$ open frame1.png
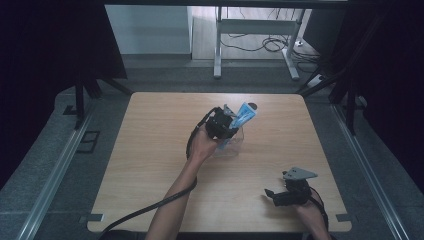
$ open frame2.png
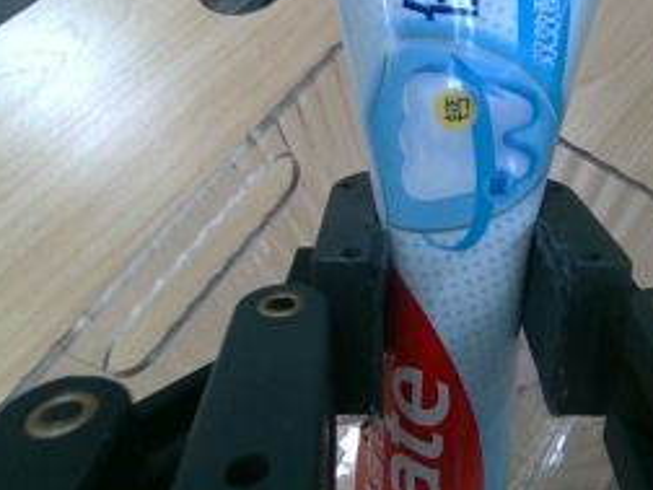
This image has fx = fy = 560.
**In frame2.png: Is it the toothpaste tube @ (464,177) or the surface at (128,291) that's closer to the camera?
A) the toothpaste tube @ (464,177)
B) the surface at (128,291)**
A

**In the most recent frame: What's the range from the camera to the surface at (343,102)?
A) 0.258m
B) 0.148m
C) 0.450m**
A

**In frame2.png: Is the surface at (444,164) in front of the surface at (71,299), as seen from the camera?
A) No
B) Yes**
B

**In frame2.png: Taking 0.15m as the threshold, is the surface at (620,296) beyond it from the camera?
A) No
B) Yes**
A

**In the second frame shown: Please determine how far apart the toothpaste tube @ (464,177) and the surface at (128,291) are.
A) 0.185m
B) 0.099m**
A

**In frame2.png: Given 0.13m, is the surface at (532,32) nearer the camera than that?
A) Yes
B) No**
A

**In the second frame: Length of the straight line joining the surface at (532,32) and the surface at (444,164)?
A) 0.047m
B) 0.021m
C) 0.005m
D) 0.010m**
B

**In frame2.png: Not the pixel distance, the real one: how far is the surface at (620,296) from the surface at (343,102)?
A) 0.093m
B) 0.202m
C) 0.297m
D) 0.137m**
B

